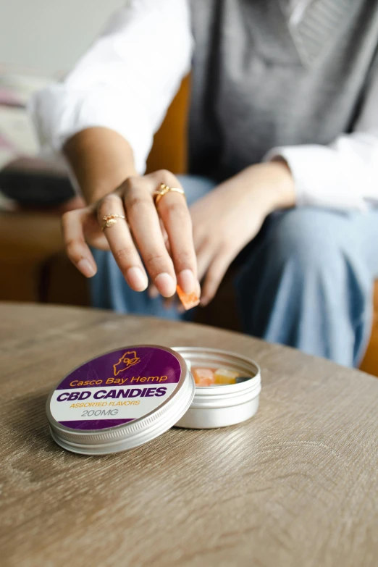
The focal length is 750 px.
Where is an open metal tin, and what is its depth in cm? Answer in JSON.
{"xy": [146, 397], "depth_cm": 36.0}
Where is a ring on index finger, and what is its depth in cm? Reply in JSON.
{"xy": [164, 192], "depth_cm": 46.4}
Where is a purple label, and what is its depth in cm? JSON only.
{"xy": [115, 387], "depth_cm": 36.9}
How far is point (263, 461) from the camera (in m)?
0.352
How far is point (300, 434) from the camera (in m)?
0.374
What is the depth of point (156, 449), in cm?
36.0
